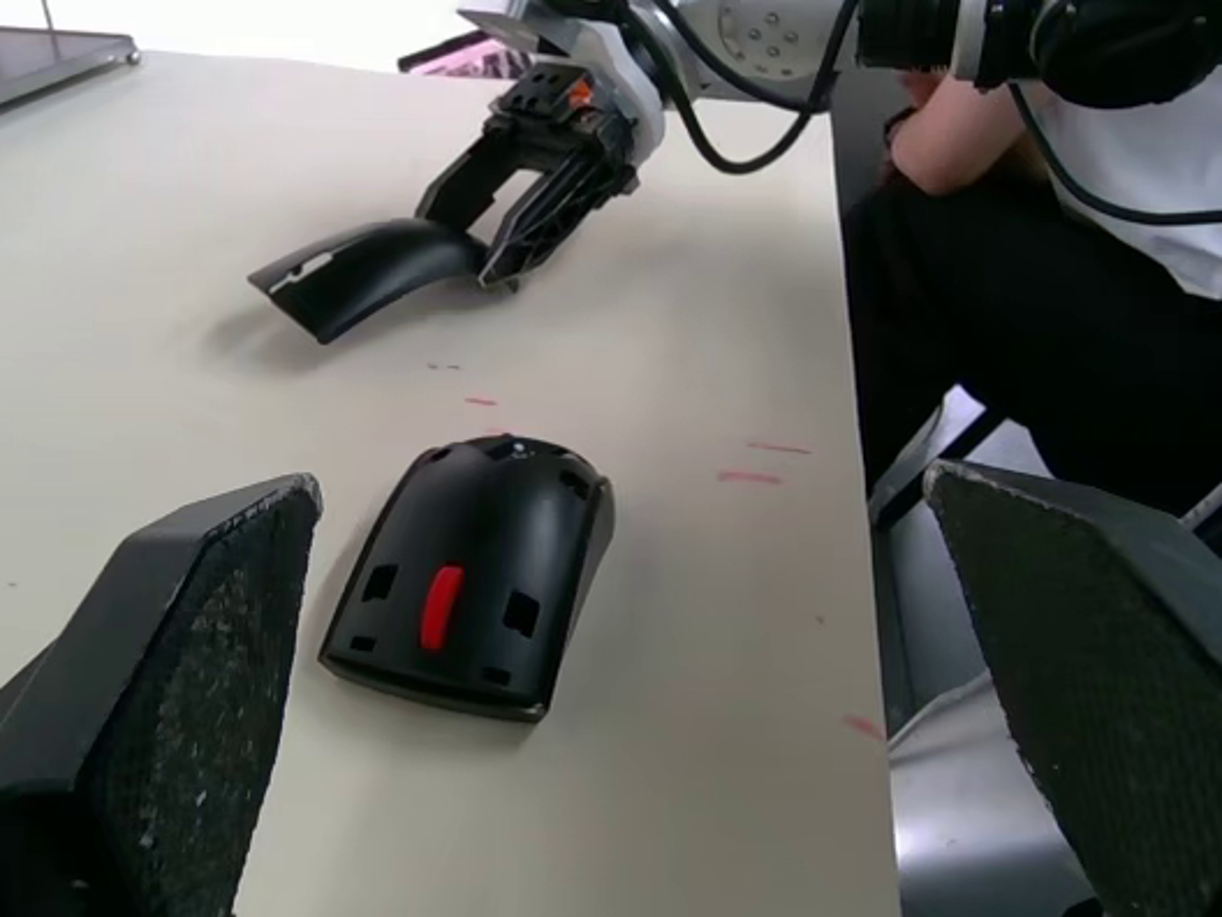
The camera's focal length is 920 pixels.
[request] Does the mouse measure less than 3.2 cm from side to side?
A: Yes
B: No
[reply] B
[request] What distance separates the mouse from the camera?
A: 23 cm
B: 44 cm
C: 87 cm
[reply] A
